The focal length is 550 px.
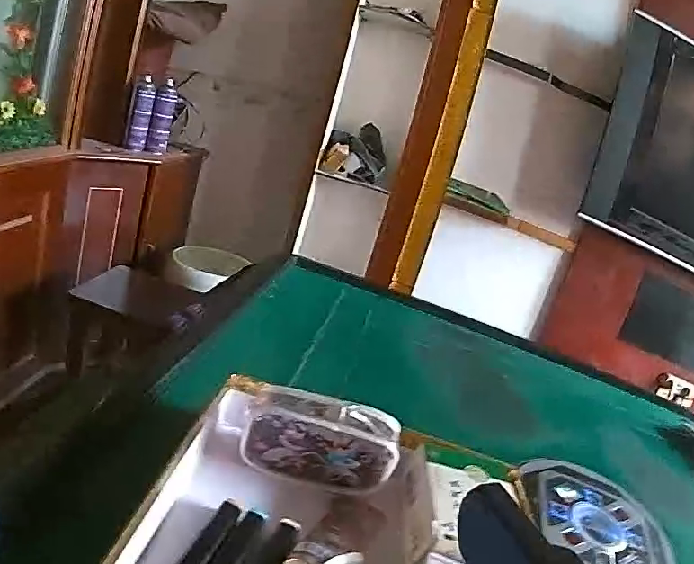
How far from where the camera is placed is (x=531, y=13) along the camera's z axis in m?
1.548

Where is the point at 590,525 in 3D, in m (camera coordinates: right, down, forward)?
(0.222, 0.201, 0.416)

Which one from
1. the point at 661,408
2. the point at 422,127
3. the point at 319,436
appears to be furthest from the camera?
the point at 422,127

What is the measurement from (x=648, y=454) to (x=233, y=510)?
547 mm

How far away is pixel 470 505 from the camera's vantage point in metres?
0.106

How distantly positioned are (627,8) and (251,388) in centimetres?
182.8

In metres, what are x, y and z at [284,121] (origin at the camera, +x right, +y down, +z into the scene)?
(-0.190, -0.526, 1.757)

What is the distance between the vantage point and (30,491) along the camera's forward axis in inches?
10.03

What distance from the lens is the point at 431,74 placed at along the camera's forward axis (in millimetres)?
1564

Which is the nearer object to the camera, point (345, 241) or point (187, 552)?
point (187, 552)

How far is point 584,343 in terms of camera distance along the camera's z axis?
71.19 inches

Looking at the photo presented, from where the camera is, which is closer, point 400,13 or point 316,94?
point 400,13

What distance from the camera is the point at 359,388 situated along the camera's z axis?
519 mm

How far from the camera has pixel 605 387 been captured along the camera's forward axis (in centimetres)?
75.6

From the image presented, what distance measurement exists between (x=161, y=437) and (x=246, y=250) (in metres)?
1.554

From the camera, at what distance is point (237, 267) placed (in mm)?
1599

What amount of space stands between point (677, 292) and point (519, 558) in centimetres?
199.7

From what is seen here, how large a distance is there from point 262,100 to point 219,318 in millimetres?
1364

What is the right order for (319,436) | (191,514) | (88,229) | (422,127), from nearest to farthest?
(191,514) < (319,436) < (88,229) < (422,127)

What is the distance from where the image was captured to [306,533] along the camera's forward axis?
12.04 inches

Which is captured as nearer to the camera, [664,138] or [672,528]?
[672,528]

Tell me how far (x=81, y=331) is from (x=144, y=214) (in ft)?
1.476

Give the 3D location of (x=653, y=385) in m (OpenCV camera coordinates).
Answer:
(1.170, 0.349, 1.825)
